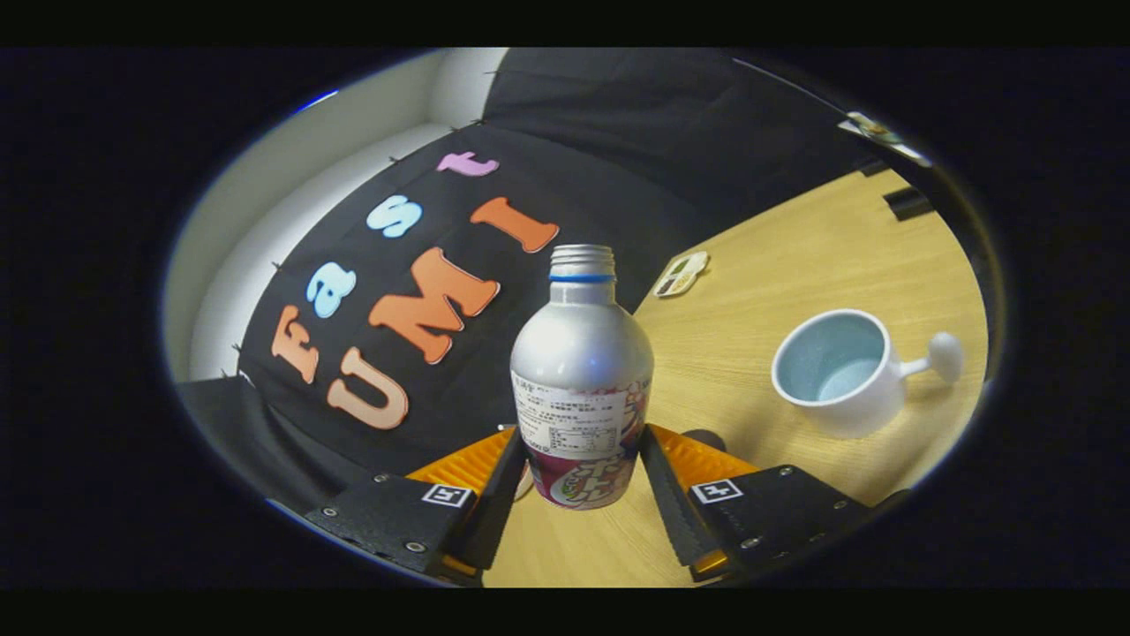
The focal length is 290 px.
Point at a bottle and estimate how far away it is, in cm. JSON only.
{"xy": [583, 363], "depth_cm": 10.0}
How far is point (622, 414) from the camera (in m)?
0.109
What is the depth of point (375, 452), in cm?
63.3
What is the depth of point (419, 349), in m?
0.674
